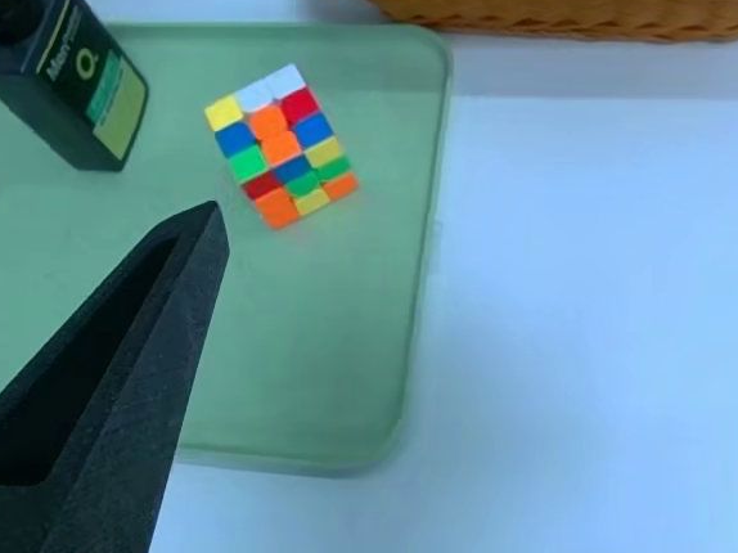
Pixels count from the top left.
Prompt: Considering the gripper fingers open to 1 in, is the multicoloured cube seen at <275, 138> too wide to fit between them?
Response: yes

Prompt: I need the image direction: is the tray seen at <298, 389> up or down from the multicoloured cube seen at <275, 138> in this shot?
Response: down

